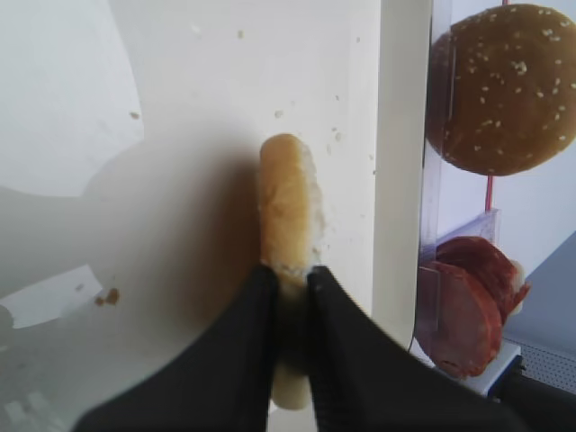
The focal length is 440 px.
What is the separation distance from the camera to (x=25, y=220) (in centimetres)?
12.1

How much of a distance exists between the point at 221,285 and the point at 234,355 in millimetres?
104

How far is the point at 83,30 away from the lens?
12.5 centimetres

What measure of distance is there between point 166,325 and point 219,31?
0.351 feet

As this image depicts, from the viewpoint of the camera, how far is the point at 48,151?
123 millimetres

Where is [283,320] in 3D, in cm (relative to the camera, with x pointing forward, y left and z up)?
(11.0, 0.1, -3.1)

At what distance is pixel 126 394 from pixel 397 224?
20.6cm

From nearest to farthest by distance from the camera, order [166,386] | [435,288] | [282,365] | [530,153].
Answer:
[166,386] → [282,365] → [530,153] → [435,288]

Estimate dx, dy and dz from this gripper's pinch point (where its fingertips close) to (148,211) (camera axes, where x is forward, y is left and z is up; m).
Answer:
(0.027, 0.048, 0.022)

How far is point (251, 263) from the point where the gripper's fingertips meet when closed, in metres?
0.07

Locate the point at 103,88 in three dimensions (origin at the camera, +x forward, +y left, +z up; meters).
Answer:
(0.131, 0.055, 0.031)

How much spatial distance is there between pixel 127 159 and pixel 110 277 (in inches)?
1.49

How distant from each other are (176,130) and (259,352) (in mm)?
94

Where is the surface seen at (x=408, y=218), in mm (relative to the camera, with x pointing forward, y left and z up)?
(246, -66, -13)

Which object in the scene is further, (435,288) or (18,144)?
(435,288)

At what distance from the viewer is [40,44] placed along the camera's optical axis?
11.8 centimetres

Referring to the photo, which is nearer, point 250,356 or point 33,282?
point 250,356

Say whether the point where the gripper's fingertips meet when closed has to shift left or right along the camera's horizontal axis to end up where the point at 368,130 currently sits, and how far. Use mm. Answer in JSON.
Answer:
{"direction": "right", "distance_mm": 42}

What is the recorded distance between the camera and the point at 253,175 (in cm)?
17.9

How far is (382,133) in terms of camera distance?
243 mm

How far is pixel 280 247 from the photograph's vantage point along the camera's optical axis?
0.11 meters

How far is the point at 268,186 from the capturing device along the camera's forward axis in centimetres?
12.1

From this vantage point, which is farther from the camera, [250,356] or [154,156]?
[154,156]

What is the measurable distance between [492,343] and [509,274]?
0.174ft

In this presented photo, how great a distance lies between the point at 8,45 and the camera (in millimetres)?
113

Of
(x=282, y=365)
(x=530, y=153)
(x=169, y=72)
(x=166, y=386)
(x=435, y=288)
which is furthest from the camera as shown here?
(x=435, y=288)

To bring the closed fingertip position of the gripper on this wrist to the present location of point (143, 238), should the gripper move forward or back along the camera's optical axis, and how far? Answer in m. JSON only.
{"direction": "forward", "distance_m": 0.027}
